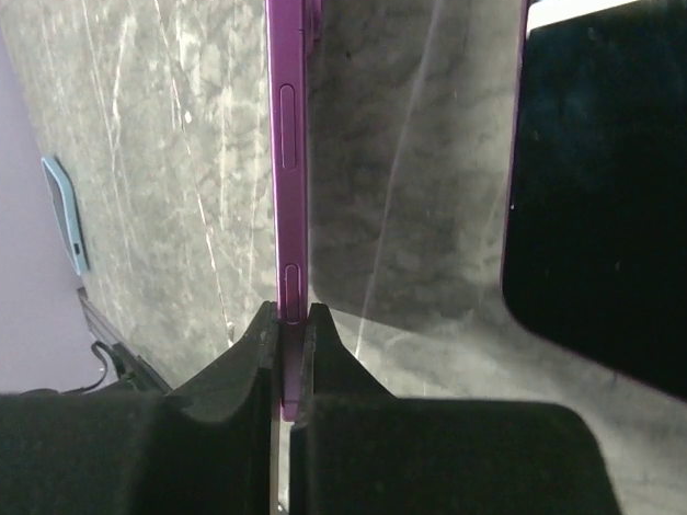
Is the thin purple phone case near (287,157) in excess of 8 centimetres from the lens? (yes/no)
yes

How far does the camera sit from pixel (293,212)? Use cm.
11 centimetres

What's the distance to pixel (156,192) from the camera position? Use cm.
31 centimetres

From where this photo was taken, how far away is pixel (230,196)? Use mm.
231 millimetres

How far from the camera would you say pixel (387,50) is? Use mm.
132 millimetres

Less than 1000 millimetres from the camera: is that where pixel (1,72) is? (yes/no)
yes

